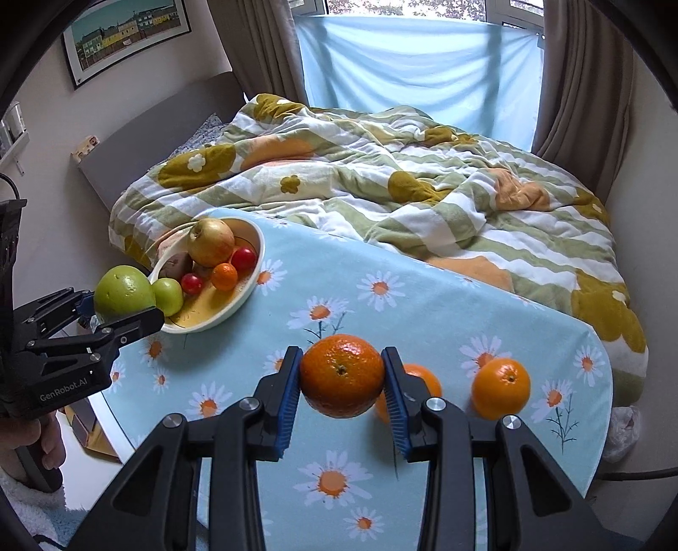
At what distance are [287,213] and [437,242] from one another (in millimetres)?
418

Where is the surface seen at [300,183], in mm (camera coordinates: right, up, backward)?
(-118, 318, -730)

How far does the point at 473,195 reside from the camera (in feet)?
1.908

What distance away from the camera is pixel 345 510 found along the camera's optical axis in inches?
6.75

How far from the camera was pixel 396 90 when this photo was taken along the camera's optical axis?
108.2 centimetres

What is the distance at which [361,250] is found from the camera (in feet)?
1.123

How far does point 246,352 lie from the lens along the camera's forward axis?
0.278m

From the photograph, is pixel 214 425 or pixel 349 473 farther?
pixel 349 473

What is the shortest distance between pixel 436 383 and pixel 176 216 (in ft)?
3.035

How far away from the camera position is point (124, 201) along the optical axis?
760 mm

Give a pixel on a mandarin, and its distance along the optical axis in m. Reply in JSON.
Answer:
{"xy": [343, 375], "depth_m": 0.094}

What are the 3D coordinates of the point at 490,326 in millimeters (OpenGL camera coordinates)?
(169, -41, -255)

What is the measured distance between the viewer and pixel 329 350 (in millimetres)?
102

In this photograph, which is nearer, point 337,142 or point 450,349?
point 450,349

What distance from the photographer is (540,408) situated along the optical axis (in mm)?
190

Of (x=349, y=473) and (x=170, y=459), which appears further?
(x=349, y=473)

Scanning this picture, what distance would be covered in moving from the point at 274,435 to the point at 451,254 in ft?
1.844

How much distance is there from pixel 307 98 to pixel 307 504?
5.642 feet
